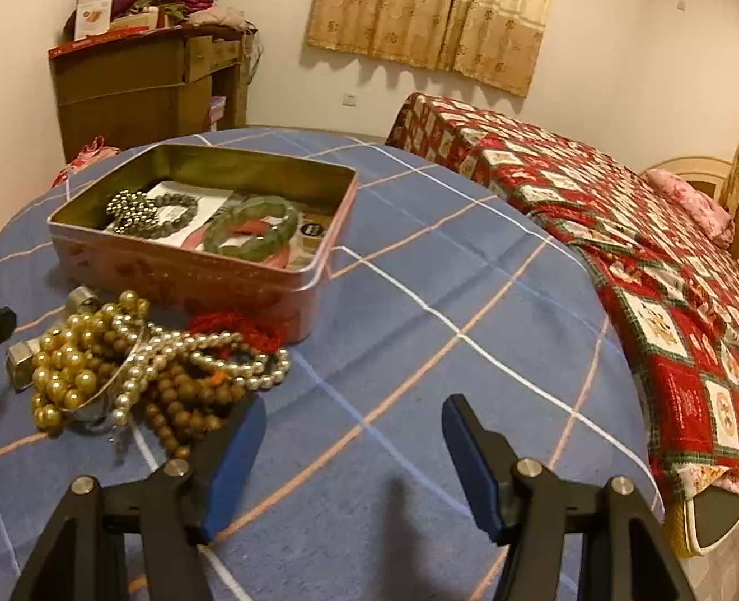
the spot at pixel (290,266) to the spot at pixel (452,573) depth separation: 13 centimeters
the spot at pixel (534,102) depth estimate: 205 centimeters
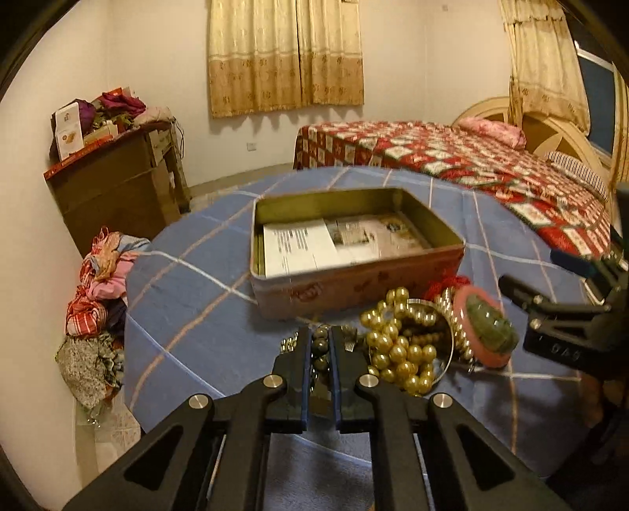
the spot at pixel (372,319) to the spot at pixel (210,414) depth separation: 11 centimeters
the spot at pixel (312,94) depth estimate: 184 centimeters
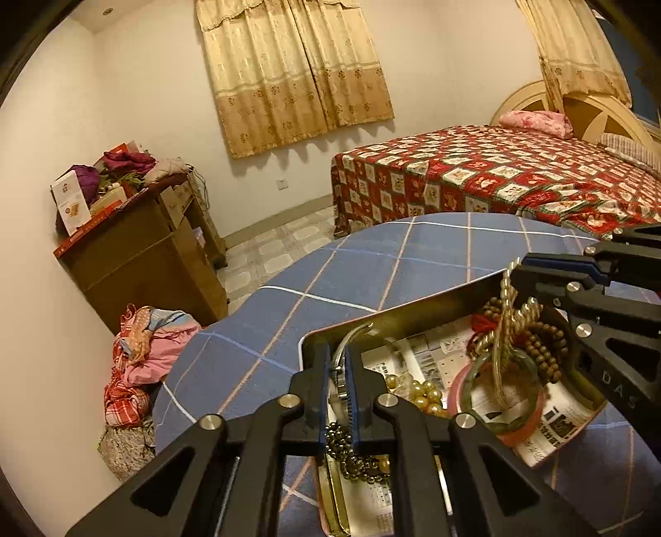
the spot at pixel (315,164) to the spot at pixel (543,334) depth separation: 196 centimeters
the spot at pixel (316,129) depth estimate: 188 centimeters
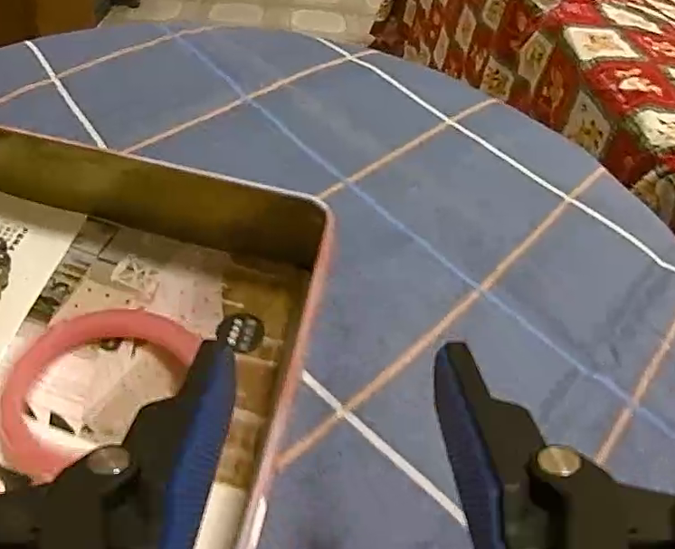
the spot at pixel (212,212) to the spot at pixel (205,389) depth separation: 13 centimeters
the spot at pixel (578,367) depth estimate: 23 centimeters
